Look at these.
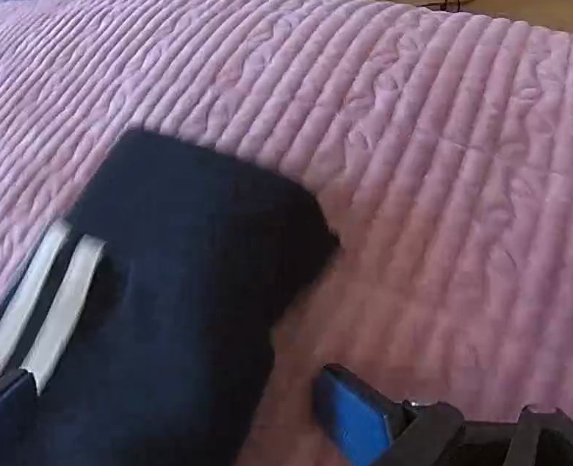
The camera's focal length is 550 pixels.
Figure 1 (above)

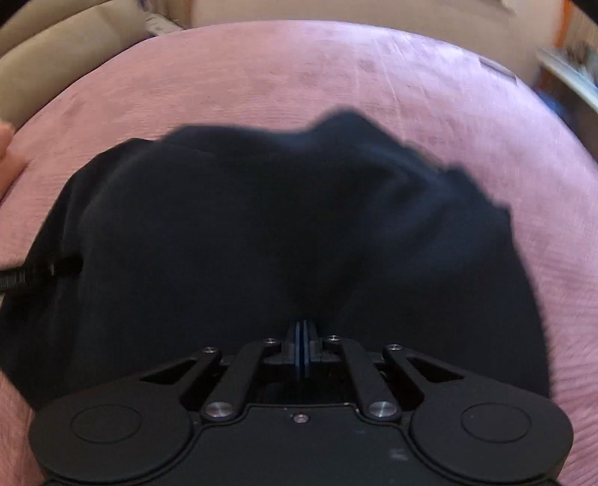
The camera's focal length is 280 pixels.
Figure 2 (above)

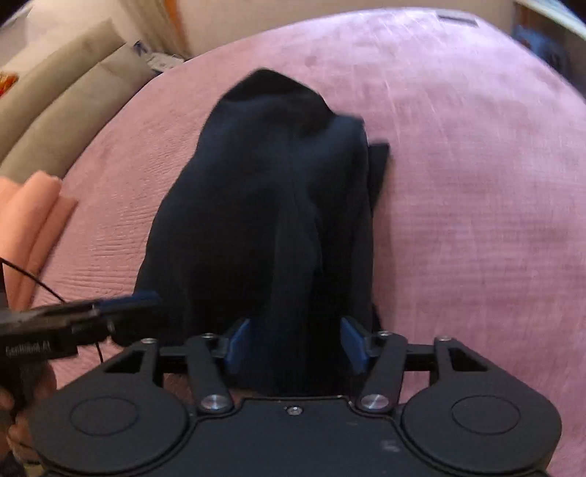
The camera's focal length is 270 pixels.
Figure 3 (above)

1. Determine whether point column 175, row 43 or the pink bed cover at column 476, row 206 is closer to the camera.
the pink bed cover at column 476, row 206
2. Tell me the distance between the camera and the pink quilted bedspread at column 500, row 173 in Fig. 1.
about 18.8 centimetres
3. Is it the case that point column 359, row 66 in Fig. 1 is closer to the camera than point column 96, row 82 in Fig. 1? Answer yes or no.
yes
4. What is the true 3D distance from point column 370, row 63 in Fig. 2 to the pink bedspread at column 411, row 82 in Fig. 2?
about 11.9 centimetres
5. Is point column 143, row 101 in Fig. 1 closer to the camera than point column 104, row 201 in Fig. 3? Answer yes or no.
yes
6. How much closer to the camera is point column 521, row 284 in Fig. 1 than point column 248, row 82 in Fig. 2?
26.3 centimetres
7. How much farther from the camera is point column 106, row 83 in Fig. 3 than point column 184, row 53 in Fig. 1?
76.1 centimetres
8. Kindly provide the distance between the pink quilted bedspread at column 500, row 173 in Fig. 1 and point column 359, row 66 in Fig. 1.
about 8.5 centimetres
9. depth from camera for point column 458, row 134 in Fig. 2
about 34.0 centimetres
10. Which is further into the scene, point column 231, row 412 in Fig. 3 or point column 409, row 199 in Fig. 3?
point column 409, row 199 in Fig. 3
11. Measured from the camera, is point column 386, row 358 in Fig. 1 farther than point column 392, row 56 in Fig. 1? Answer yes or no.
no
